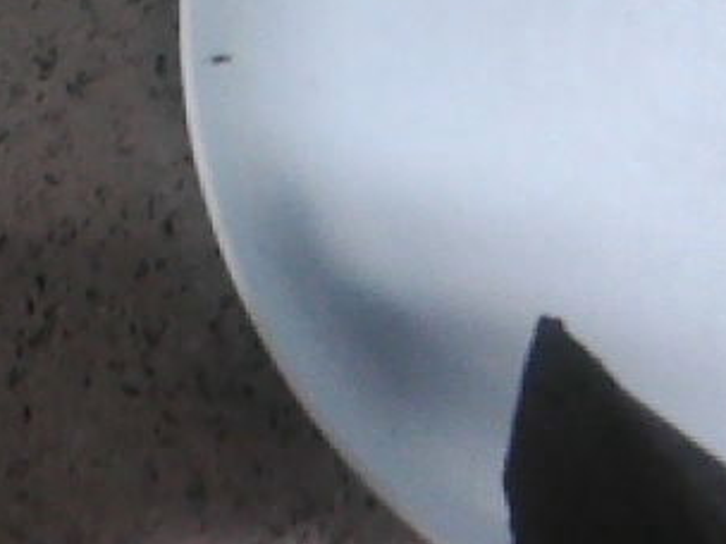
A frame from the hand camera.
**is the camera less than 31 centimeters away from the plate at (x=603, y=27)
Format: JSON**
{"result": true}

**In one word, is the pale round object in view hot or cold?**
Unknown

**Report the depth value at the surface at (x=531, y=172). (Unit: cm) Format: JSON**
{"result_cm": 20.4}

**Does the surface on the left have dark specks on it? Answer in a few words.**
Yes, it has dark specks.

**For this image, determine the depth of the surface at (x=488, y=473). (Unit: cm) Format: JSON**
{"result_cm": 19.4}

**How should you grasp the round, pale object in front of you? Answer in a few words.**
Gently, by its rim.

